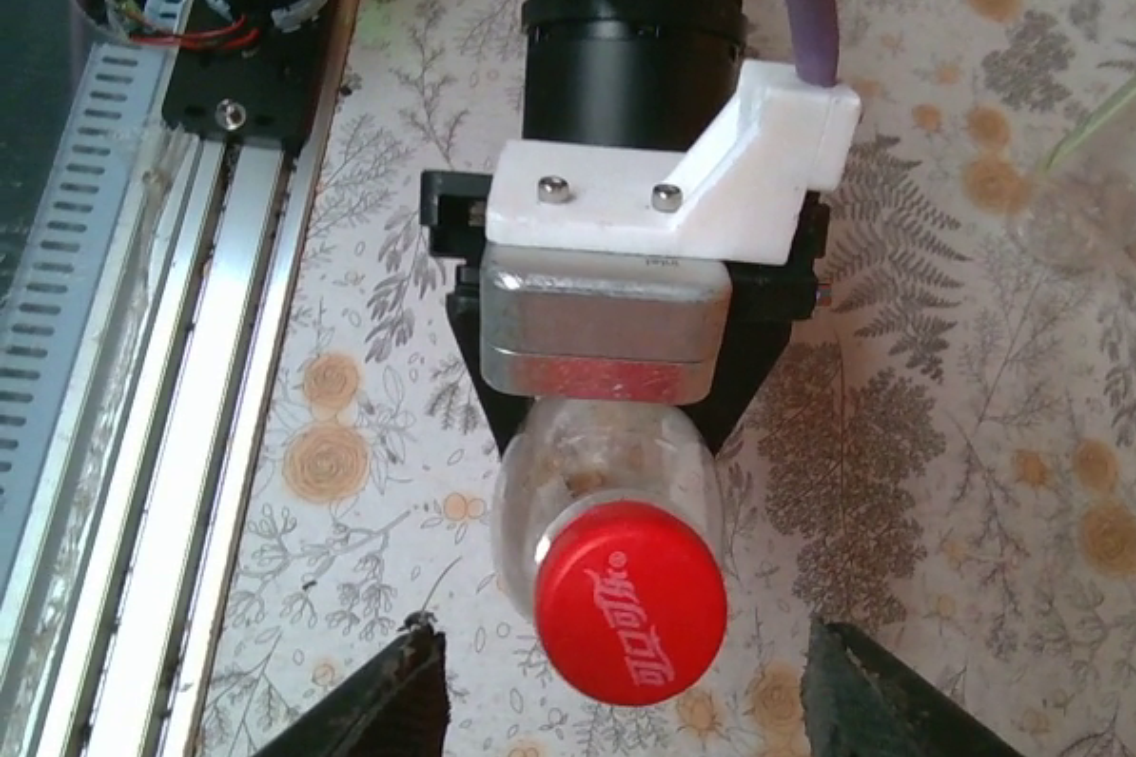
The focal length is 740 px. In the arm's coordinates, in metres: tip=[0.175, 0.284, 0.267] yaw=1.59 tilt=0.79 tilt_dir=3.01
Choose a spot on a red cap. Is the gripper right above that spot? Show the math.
Red cap: pixel (630, 600)
Going straight down, the gripper lands at: (611, 660)
Offset right in the image ≈ 0.002 m
Offset up in the image ≈ 0.008 m
Image right, in the arm's axes = (cos(yaw), sin(yaw)) = (cos(1.59), sin(1.59)) = (-0.019, 1.000)
Image up, in the arm's axes = (-sin(yaw), cos(yaw)) = (-1.000, -0.019)
Move = offset right × image right + offset up × image up = 0.002 × (-0.019, 1.000) + 0.008 × (-1.000, -0.019) = (-0.008, 0.002) m
Target = tip + move = (0.175, 0.284) + (-0.008, 0.002) = (0.167, 0.286) m
Length of the move = √((-0.008)² + 0.002²) = 0.008 m
Lined up (within 0.02 m)? 0.008 < 0.02, so yes
